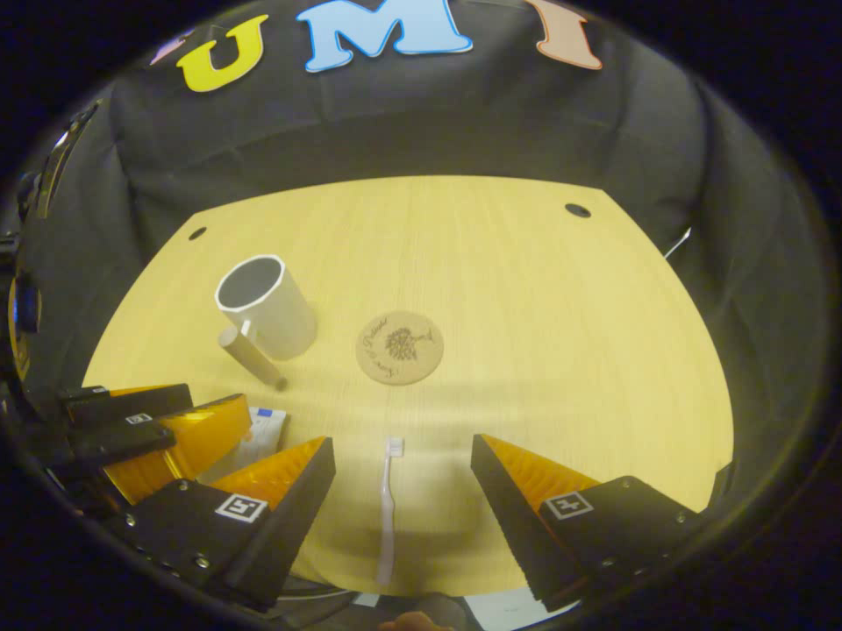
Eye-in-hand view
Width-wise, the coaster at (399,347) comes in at 93 mm.
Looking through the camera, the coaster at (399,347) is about 299 mm away.
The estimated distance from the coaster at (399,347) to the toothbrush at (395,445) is 117 mm.
